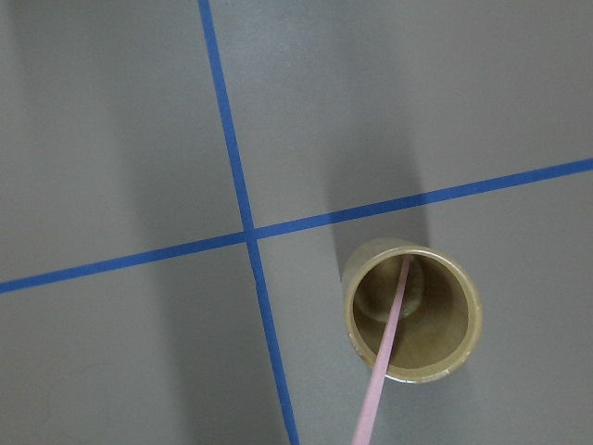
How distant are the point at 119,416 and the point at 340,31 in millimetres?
410

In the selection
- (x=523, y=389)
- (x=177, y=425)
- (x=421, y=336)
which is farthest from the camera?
(x=177, y=425)

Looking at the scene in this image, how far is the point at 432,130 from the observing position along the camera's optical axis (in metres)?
0.376

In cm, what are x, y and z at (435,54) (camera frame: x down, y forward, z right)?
(-14.6, 37.4, 12.1)

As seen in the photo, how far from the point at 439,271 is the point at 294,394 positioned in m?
0.183

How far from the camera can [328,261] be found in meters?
0.386

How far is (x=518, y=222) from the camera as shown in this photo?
0.372 metres

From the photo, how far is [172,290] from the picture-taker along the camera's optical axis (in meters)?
0.399

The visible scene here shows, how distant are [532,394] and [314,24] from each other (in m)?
0.379

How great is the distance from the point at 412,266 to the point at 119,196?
0.898ft

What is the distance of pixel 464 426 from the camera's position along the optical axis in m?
0.380

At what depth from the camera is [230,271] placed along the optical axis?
39.4 cm

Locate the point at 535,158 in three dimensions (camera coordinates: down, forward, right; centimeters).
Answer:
(-5.4, 37.0, 20.5)

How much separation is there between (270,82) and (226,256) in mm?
163

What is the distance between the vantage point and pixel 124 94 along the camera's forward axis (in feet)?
1.302

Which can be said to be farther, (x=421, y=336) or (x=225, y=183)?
(x=225, y=183)

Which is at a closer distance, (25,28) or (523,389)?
(523,389)

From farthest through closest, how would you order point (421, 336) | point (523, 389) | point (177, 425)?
point (177, 425) → point (523, 389) → point (421, 336)

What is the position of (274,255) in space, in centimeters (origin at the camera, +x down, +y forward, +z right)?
(3.1, 39.0, -2.1)

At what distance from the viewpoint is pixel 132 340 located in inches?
15.87

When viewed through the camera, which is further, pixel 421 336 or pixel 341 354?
pixel 341 354

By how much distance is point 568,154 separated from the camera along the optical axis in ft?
1.205

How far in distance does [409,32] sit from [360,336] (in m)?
0.266
